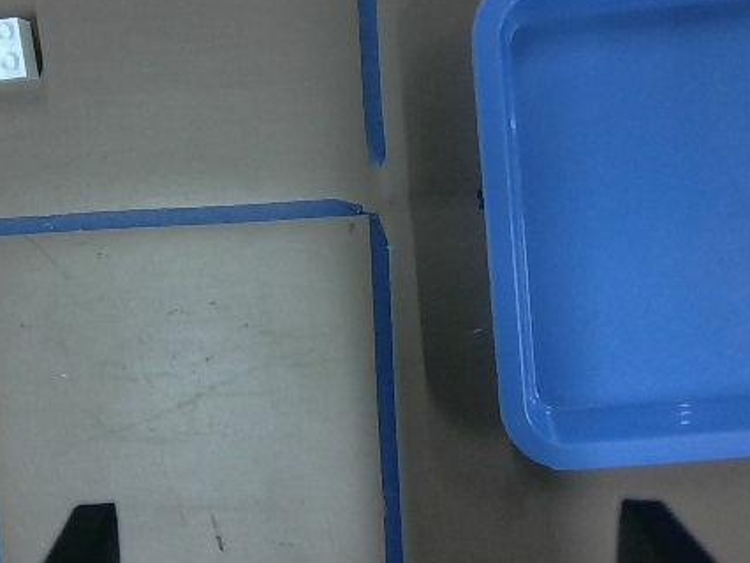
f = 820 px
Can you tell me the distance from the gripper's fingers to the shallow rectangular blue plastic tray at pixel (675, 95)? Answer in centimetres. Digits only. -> 36.0
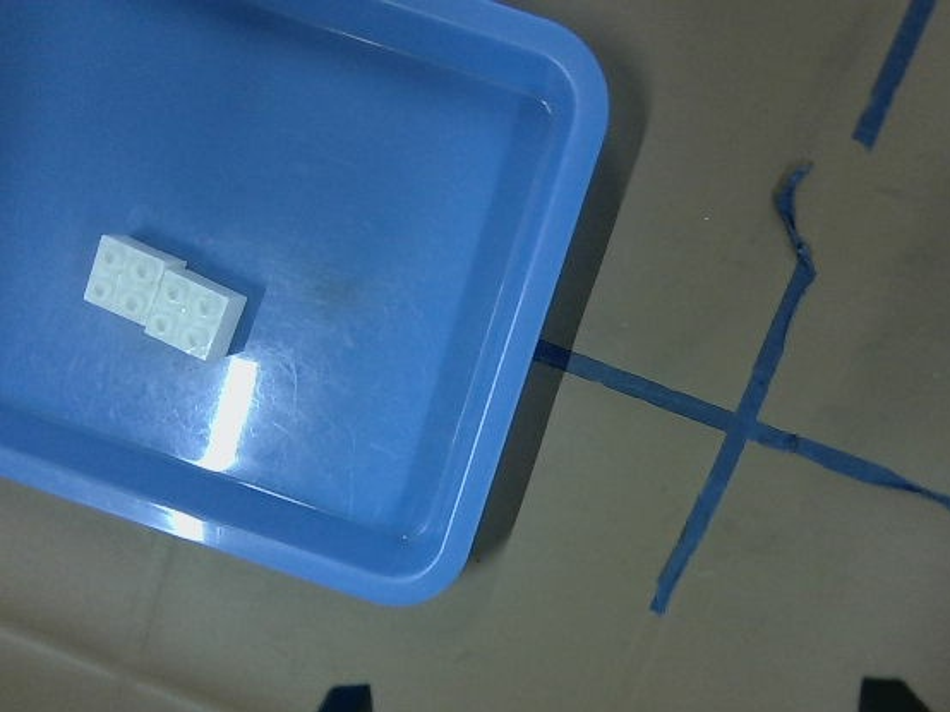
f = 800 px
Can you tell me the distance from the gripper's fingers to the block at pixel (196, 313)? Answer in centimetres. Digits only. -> 28.9
